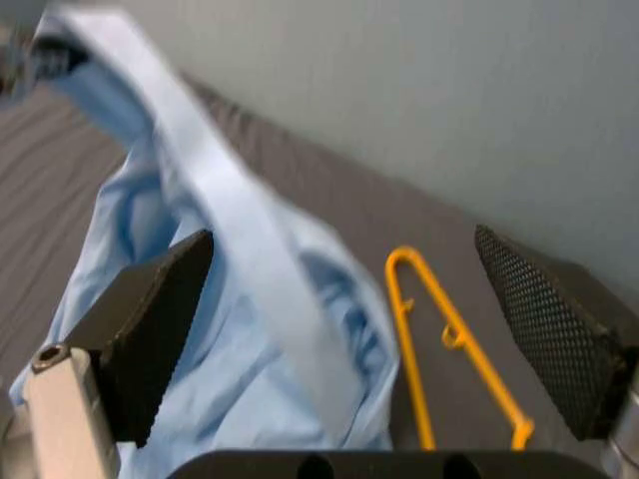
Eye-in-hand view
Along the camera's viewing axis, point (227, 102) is 31.9 inches out.
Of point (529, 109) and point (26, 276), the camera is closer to point (529, 109).
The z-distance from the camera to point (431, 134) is 20.3 inches.
